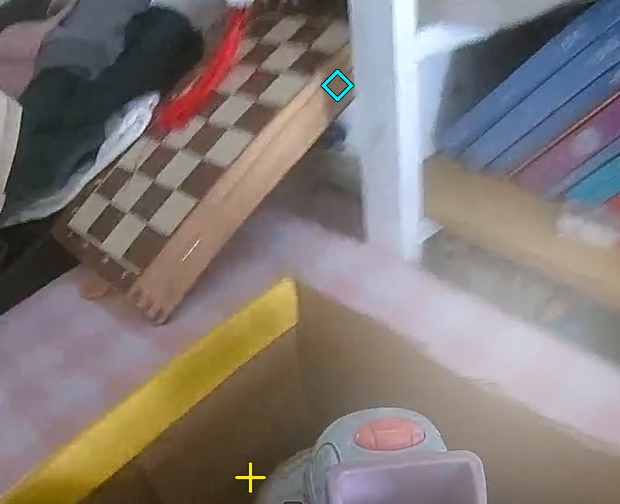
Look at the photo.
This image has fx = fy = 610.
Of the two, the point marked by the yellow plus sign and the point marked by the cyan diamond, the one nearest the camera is the point marked by the yellow plus sign.
